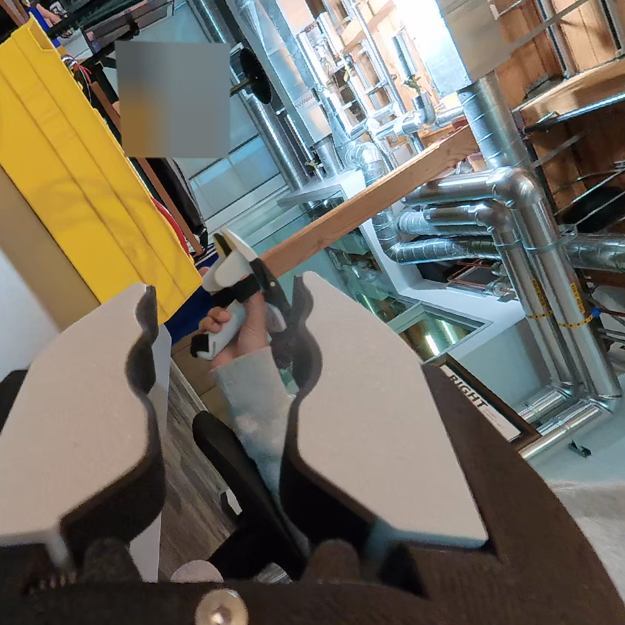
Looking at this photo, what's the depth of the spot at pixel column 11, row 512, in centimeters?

5.7 cm

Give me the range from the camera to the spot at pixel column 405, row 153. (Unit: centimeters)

442.6 cm

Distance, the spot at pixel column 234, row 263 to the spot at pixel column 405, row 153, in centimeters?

425.9 cm

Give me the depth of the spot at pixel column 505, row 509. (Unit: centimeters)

7.2 cm

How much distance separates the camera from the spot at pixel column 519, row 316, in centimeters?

350.1 cm

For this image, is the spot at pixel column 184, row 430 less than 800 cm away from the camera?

yes

